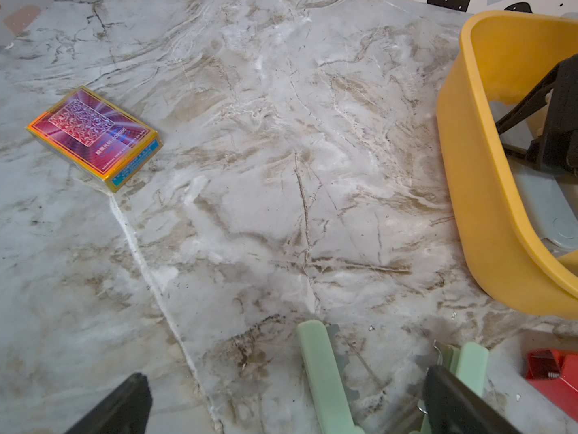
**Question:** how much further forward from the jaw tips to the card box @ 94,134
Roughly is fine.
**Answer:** The card box @ 94,134: 0.17 m.

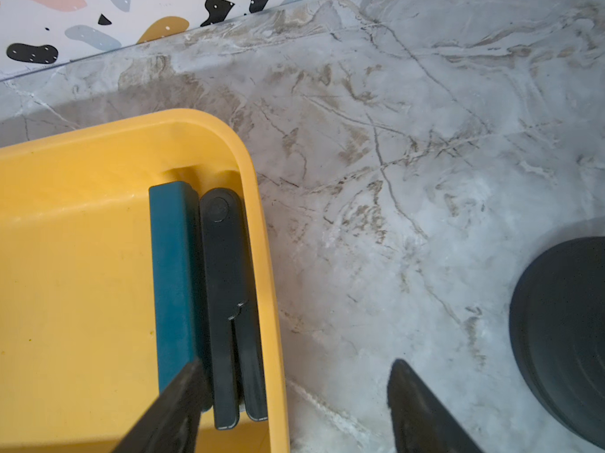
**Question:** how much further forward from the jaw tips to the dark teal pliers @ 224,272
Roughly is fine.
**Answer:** The dark teal pliers @ 224,272: 0.10 m.

